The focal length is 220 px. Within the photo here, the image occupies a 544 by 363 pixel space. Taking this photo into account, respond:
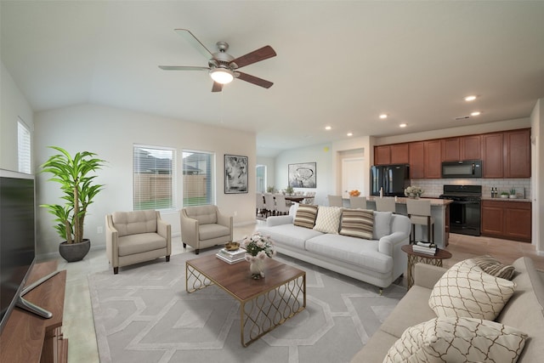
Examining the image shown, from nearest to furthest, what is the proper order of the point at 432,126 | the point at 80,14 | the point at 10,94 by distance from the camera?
the point at 80,14 < the point at 10,94 < the point at 432,126

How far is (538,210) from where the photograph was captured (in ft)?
12.9

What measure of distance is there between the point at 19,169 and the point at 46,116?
138cm

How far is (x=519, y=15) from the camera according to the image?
1909 millimetres

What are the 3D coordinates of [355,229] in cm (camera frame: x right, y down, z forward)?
(121, 70, 324)

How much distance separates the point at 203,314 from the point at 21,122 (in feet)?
11.5

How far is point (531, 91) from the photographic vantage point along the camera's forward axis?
3514 mm

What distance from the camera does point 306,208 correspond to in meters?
3.98

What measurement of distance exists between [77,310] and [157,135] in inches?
137

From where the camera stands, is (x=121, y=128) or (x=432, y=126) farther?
(x=432, y=126)

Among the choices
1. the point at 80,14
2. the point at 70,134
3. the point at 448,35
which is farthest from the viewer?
the point at 70,134

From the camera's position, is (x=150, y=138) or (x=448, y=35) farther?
(x=150, y=138)

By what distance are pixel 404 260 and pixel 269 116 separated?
3600 mm

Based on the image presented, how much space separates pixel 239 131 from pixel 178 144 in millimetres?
1734

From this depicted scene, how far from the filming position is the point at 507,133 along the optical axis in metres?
5.06

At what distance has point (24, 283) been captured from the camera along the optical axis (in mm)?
1206

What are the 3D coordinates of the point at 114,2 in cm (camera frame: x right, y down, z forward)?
(-121, -137, 171)

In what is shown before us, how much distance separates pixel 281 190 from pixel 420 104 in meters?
5.92

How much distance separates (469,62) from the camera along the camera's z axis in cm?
264

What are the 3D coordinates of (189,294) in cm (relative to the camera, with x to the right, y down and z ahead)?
(-95, 130, 257)

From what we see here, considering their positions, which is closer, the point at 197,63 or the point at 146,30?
the point at 146,30

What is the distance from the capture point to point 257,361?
5.35 feet

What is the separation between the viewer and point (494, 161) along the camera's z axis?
5.25 m
